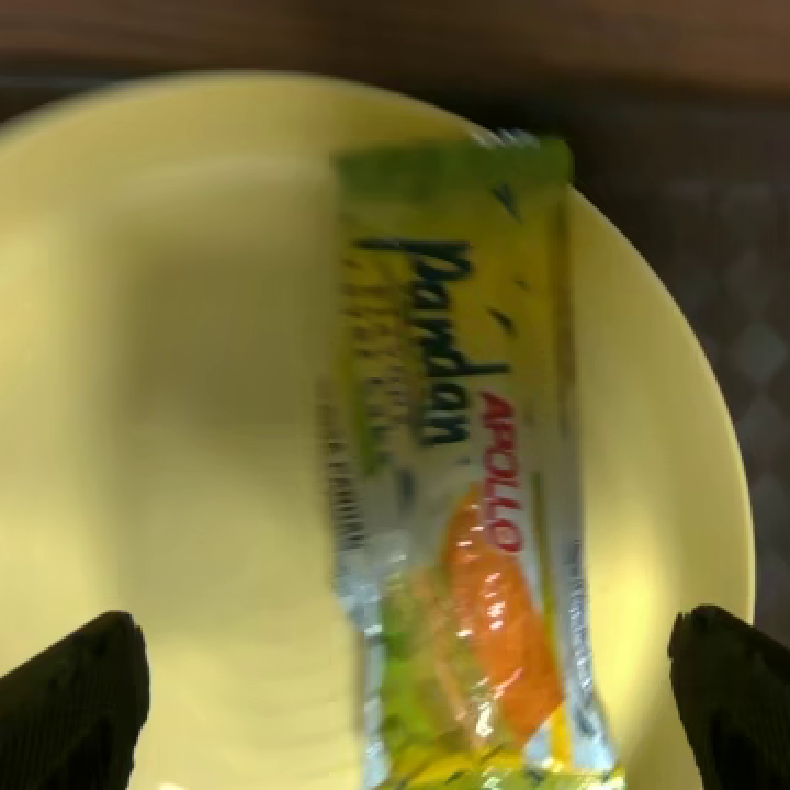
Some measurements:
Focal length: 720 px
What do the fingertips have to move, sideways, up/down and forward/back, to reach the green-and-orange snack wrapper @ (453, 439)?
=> right by 0.4 inches / up by 0.3 inches / forward by 1.8 inches
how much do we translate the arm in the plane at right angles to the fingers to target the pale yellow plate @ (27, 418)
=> left by 2.9 inches / up by 0.3 inches
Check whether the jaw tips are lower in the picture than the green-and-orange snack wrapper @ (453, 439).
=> yes
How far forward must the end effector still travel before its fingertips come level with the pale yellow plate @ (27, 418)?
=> 2.0 inches
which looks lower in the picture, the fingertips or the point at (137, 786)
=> the point at (137, 786)
